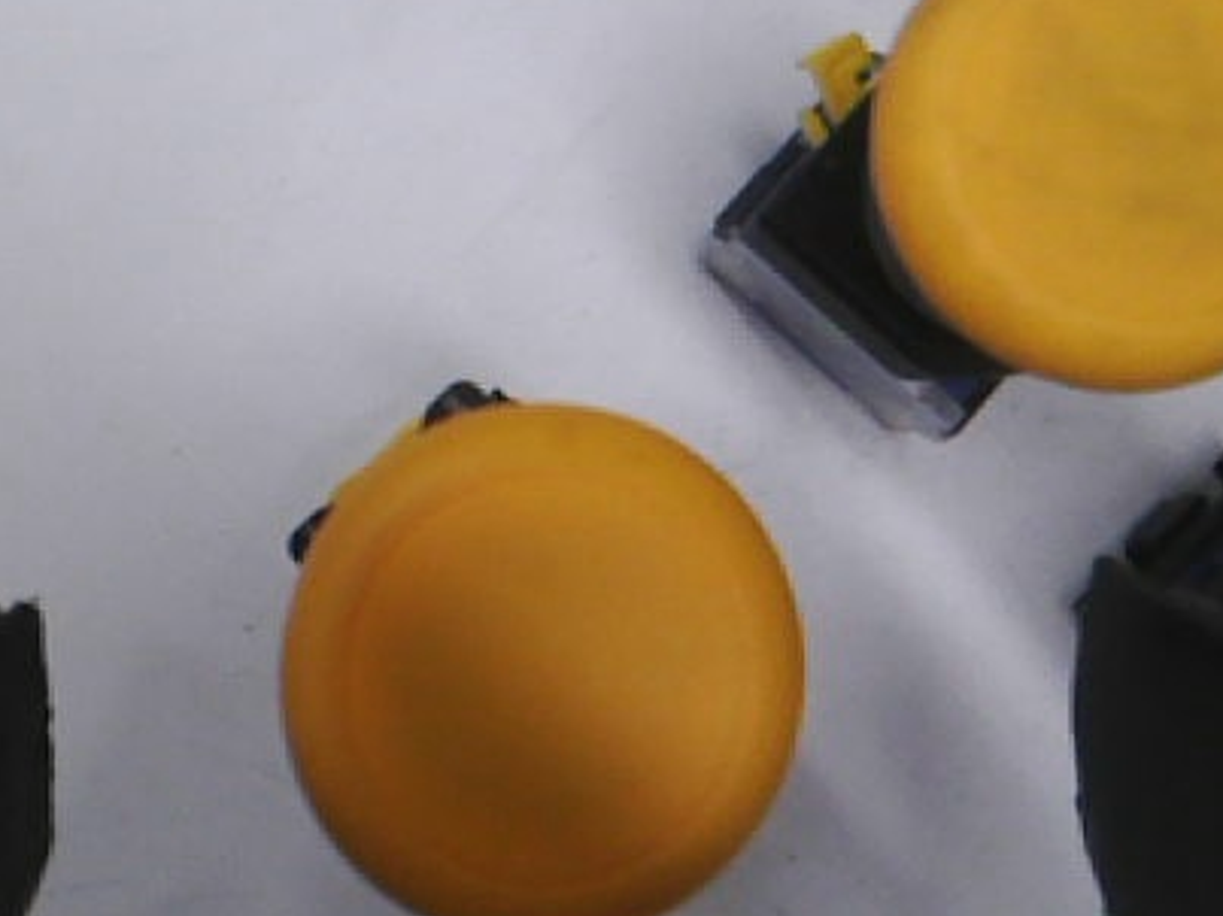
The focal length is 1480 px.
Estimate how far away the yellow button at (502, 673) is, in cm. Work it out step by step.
Real size ≈ 3.8 cm
Edges: (286, 673), (802, 673)
Apparent size = 802 - 286 = 516 px
Distance = focal length * real size / apparent size = 1480 * 3.8 / 516 = 10.9 cm
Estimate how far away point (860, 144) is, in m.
0.150
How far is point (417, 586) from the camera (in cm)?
10.7
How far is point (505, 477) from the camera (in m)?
0.108
